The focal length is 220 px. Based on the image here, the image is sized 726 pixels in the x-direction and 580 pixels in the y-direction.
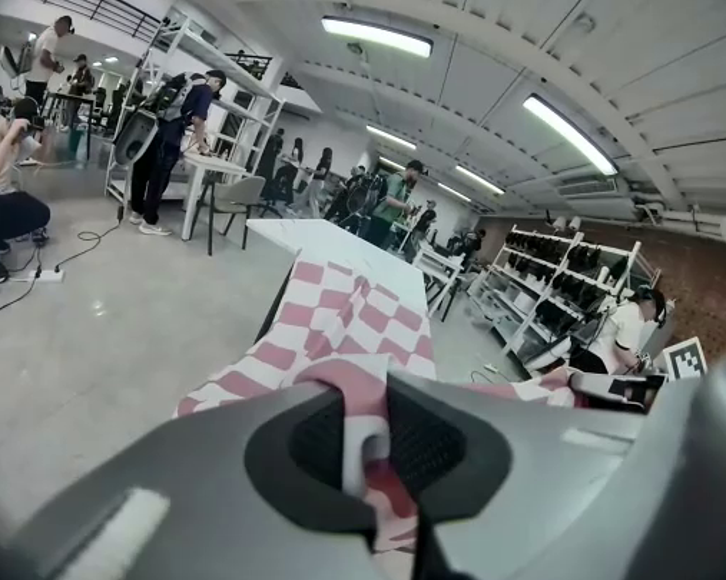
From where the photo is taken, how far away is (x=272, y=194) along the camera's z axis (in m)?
3.428

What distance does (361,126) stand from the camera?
14.718ft

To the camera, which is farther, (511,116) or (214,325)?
(511,116)

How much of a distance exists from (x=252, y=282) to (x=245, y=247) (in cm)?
65.2

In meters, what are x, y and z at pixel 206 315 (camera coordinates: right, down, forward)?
(-0.988, 0.181, 1.209)

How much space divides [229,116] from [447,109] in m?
5.085

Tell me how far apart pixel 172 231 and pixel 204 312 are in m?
1.255

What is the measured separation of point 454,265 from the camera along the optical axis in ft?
8.079

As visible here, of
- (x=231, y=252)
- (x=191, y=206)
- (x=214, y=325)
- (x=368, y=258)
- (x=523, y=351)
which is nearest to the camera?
(x=368, y=258)

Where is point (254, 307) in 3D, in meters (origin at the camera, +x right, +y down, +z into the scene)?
(-0.793, 0.135, 1.490)

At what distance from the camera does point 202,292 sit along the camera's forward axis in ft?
4.405

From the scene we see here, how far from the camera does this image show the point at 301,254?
0.651m

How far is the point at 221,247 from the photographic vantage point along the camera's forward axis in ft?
6.386

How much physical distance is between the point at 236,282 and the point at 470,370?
2.408 meters

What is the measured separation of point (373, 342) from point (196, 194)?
2032 millimetres

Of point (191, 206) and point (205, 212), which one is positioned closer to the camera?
point (191, 206)

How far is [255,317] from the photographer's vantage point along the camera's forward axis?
55.71 inches

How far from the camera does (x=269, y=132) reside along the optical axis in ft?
9.007

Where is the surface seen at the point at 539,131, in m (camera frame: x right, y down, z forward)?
(2.368, -2.082, 1.907)

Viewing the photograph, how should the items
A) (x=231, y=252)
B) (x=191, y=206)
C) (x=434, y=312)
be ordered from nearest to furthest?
(x=191, y=206), (x=231, y=252), (x=434, y=312)

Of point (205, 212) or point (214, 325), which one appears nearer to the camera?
point (214, 325)

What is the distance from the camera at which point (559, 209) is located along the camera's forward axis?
11.818ft

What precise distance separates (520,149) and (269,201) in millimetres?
4497
